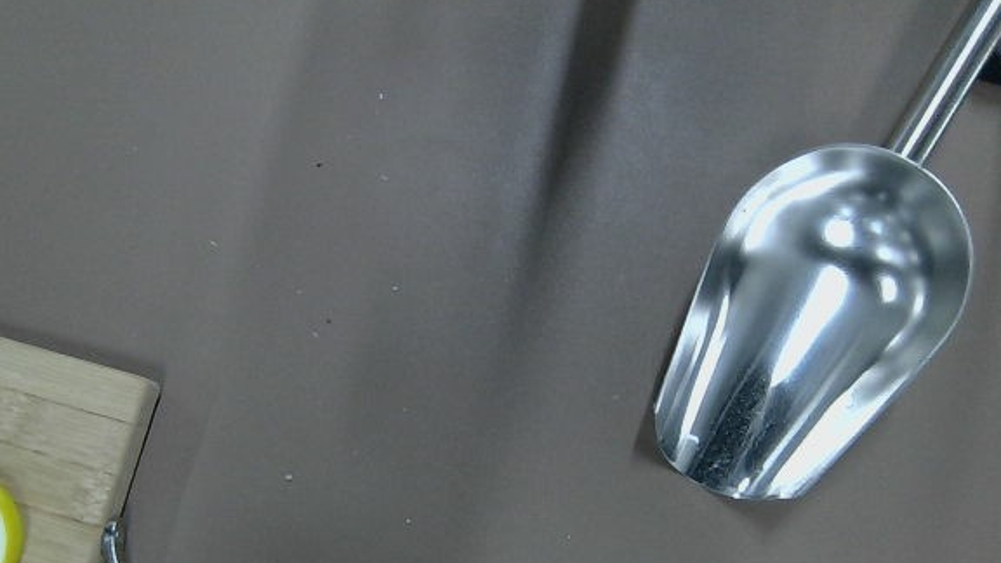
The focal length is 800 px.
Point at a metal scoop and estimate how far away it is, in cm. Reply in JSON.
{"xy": [812, 329], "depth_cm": 32.7}
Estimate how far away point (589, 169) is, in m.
0.37
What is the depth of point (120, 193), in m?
0.37
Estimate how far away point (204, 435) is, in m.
0.35
